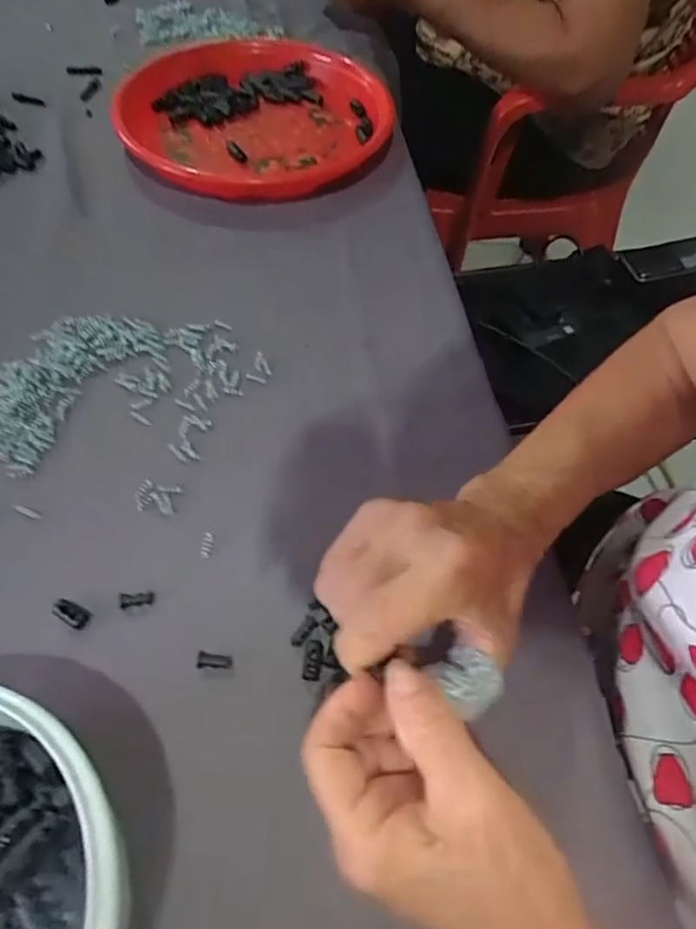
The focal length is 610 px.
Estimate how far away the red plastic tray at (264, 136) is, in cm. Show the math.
Edge pixels: (111, 120), (397, 120)
Real size: about 27.1 cm
Size in pixels = 397 - 111 = 286 px
Distance from the camera = focal length * real size / size in pixels = 610 * 27.1 / 286 = 57.8 cm
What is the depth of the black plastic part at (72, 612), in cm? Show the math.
Edge pixels: (53, 603), (88, 624)
Real size: about 2.1 cm
Size in pixels = sqrt((88 - 53)^2 + (624 - 603)^2) = 41 px
Distance from the camera = focal length * real size / size in pixels = 610 * 2.1 / 41 = 31.2 cm
